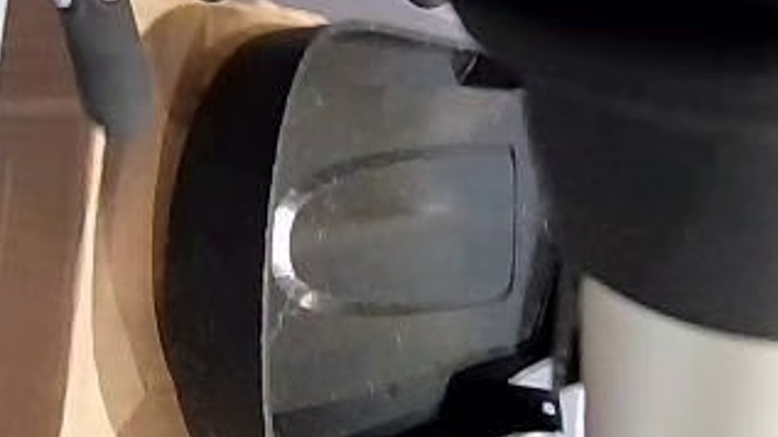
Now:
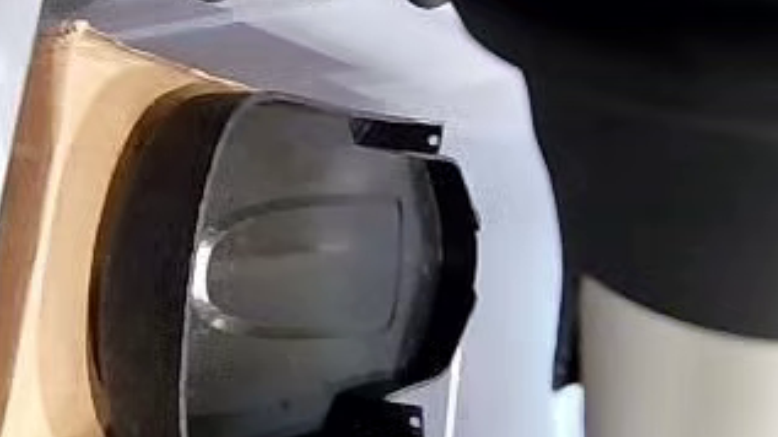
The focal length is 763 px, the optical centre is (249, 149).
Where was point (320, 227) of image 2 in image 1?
[421, 183]
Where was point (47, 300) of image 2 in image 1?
[101, 282]
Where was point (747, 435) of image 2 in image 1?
on the gripper
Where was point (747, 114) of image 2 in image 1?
on the gripper
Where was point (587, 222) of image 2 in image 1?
on the gripper
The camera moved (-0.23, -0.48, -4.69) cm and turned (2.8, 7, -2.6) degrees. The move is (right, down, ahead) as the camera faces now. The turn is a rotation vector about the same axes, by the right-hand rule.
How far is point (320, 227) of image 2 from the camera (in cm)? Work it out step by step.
Same point in image 1: (421, 183)
Lens distortion: small
Without the rotation = (421, 183) rotated by (-2.8, -7, 2.6) degrees = (323, 225)
Parallax in x = 323 - 320 = 3 px, too small to triangulate
Estimated depth ≈ 37.2 cm
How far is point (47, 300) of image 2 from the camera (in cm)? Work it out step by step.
Same point in image 1: (101, 282)
Lens distortion: small
Without the rotation = (101, 282) rotated by (-2.8, -7, 2.6) degrees = (-8, 316)
Parallax in x = -8 - 47 = -55 px
Pixels from centre = -8 - 249 = -257 px
Depth = (focal length × move right - pixels from centre × move ahead) / parallax = (763 × (-0.23) - (-257) × (-4.69)) / (-55) = (-175.49 - 1205.33) / (-55) = -1380.82 / (-55) = 25.1 cm
